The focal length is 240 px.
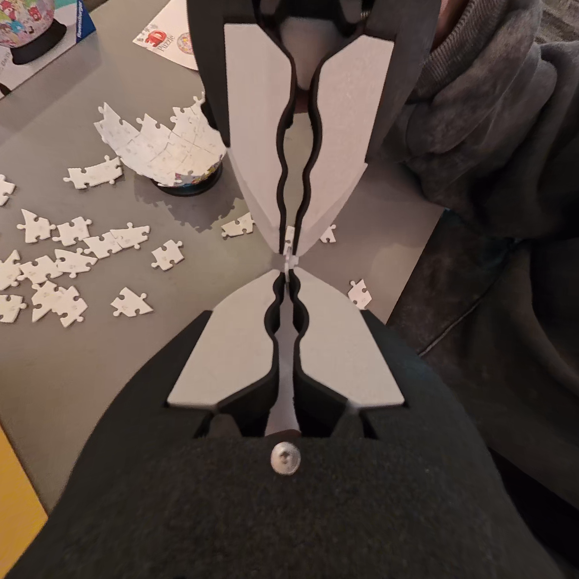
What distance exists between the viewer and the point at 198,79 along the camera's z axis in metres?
0.345

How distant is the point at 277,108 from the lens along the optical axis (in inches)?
3.99

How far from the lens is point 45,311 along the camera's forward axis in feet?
0.814

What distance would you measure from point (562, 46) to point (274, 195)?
348mm

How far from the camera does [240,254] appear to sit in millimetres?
292

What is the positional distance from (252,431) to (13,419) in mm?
222

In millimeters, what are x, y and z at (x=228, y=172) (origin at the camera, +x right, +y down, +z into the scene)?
(-80, -153, 316)

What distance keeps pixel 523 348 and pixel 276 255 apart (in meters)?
0.291

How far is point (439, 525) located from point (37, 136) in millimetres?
473

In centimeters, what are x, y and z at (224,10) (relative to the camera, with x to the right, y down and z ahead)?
(-2.4, -10.2, 8.9)

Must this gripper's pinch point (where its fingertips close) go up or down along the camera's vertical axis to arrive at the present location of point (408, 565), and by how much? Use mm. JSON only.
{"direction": "down", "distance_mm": 52}

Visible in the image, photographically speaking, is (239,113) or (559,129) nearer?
(239,113)

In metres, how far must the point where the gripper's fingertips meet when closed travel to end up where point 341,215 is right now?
0.211

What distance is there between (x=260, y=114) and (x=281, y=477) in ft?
0.406

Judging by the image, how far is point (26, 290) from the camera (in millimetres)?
253

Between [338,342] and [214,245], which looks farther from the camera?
[214,245]

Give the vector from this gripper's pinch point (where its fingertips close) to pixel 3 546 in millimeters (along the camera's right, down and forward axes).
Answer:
(-203, 193, 30)

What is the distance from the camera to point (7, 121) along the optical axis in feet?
0.964

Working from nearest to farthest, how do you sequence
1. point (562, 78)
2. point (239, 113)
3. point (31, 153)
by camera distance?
point (239, 113) < point (562, 78) < point (31, 153)

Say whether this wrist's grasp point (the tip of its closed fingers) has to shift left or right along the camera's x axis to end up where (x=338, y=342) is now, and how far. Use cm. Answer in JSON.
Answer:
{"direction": "right", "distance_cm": 1.8}

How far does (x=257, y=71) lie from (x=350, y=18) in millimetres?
38

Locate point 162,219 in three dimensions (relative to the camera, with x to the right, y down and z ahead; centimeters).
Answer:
(-15.1, -8.3, 29.0)

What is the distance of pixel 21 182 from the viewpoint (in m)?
0.279

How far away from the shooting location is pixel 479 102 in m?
0.200

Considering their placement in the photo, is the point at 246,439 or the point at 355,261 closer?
the point at 246,439

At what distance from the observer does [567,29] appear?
1.664 m

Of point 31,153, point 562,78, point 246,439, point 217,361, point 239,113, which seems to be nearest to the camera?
point 246,439
